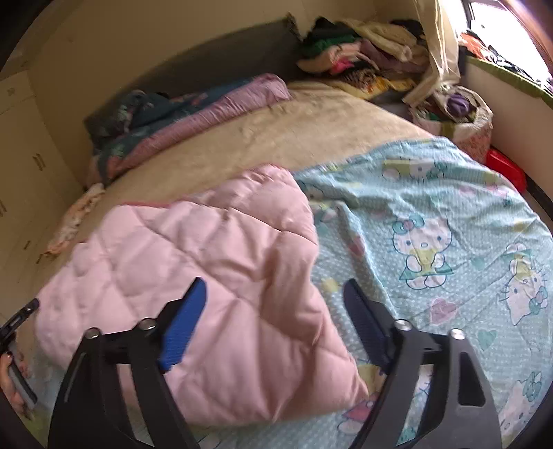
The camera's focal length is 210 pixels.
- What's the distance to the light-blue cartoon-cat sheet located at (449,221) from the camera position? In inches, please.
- approximately 8.4in
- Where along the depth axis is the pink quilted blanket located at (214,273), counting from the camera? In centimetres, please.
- approximately 16.3cm
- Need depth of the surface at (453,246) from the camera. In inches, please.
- approximately 7.5in
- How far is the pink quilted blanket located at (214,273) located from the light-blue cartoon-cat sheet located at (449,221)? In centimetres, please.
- approximately 29.0cm
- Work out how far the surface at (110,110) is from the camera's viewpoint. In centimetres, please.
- approximately 126.8cm
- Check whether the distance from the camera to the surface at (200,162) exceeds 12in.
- yes
